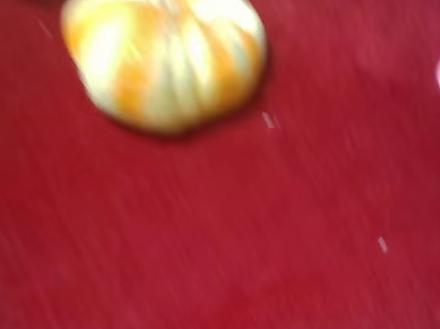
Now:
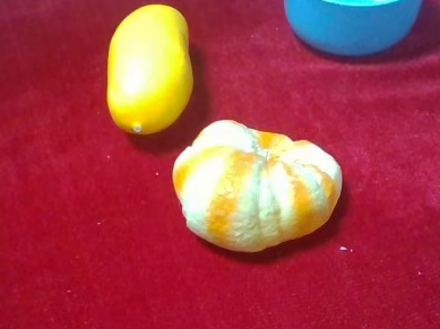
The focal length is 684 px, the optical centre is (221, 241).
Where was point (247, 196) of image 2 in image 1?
[159, 65]
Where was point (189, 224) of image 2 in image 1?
[93, 99]
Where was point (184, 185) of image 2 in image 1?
[83, 50]
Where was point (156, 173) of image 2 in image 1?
[44, 28]
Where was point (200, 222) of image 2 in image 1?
[107, 97]
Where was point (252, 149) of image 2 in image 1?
[160, 3]
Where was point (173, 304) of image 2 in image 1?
[83, 197]
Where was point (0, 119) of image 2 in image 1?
out of view
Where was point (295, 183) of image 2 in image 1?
[214, 48]
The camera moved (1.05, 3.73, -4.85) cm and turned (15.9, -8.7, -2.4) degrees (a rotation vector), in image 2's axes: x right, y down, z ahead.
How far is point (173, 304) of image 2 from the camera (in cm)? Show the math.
Same point in image 1: (83, 197)
Lens distortion: small
With the camera's turn undone = (83, 197) rotated by (-15.9, 8.7, 2.4) degrees = (186, 385)
Parallax in y = 385 - 304 = 81 px
Pixels from centre = 385 - 241 = 144 px
Depth = (focal length × move down - pixels from centre × move ahead) / parallax = (684 × 3.73 - 144 × (-4.85)) / 81 = (2551.32 - (-698.4)) / 81 = 3249.72 / 81 = 40.1 cm
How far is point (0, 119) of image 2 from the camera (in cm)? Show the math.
Same point in image 1: out of view, so can't triangulate
Estimated depth ≈ 49.5 cm
